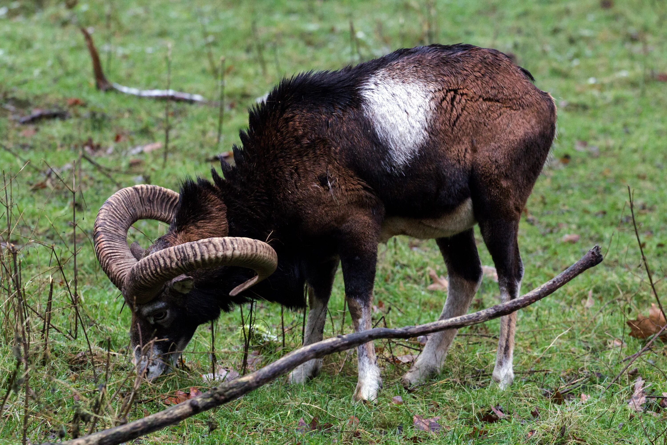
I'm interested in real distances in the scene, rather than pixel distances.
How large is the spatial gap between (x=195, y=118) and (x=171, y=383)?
11.2m

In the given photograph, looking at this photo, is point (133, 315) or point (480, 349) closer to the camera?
point (133, 315)

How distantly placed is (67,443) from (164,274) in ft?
9.03

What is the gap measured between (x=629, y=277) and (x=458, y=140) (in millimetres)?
5136

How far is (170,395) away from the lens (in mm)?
9281

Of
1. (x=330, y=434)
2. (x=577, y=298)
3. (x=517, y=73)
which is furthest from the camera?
(x=577, y=298)

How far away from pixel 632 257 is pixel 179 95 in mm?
8637

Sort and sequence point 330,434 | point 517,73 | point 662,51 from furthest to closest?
1. point 662,51
2. point 517,73
3. point 330,434

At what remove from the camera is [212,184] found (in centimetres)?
1057

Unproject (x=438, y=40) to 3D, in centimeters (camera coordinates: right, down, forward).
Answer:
(199, -343, 2677)

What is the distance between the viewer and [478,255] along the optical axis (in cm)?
1190

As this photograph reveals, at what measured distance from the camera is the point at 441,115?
10.0 metres

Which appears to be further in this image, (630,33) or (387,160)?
(630,33)

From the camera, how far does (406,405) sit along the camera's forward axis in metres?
9.39

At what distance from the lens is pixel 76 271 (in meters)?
10.8

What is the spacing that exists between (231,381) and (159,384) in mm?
2441

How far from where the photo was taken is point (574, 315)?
13023mm

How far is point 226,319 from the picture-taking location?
12570 millimetres

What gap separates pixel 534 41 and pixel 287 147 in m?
19.3

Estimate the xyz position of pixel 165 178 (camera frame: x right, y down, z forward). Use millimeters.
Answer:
(-1977, -521, 16703)

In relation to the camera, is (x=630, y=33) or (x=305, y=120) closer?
(x=305, y=120)

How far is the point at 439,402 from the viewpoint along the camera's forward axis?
31.7 ft

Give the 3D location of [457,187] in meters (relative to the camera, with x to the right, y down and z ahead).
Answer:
(0.88, -0.25, 10.07)
